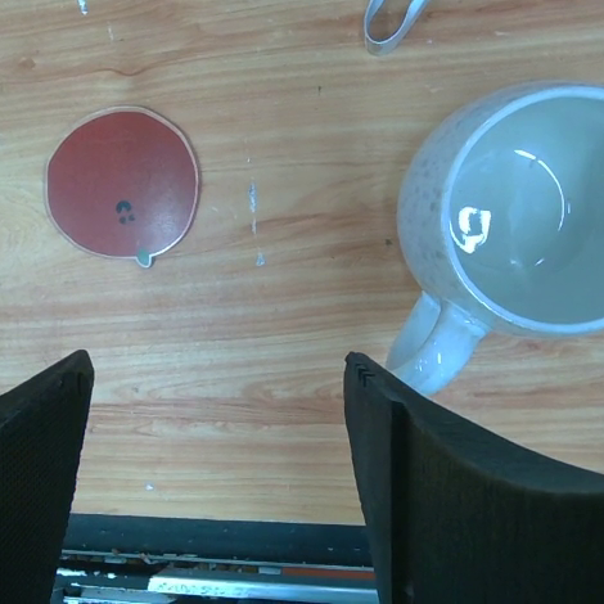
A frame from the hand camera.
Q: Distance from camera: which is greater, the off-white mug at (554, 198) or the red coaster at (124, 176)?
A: It would be the red coaster.
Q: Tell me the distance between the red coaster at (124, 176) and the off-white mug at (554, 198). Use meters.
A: Around 0.211 m.
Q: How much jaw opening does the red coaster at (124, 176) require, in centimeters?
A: Probably around 8.7 cm.
